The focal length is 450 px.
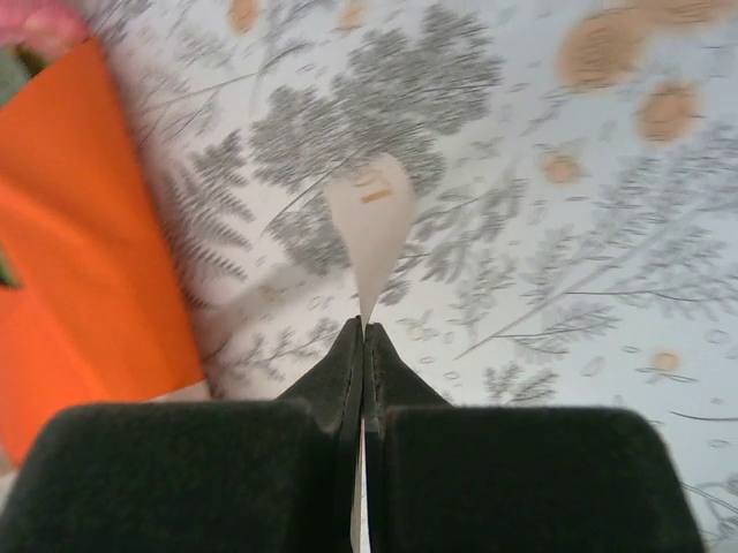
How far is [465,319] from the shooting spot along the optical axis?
0.233m

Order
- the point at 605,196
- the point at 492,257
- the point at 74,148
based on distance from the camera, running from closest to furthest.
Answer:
the point at 605,196, the point at 492,257, the point at 74,148

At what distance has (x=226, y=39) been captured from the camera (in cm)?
26.0

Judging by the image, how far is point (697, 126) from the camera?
0.184 metres

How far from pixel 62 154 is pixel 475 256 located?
0.231 meters

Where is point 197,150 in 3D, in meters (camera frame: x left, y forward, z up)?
(0.108, 0.280, 0.077)

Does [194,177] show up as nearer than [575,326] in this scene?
No

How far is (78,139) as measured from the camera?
25.5 centimetres

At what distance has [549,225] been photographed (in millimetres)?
211

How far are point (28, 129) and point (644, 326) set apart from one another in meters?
0.323

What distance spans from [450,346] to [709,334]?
114mm

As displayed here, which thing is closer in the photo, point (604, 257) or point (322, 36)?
point (604, 257)

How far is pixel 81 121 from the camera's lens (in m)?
0.258

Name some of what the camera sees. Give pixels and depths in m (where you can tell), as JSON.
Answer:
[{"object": "ribbon", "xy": [371, 214]}, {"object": "orange paper", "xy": [81, 230], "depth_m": 0.250}]

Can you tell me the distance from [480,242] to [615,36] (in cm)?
10.4

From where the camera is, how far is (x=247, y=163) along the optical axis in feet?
0.877

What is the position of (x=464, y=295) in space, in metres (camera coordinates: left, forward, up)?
(-0.047, 0.231, -0.011)

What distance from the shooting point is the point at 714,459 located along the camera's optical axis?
0.657 feet
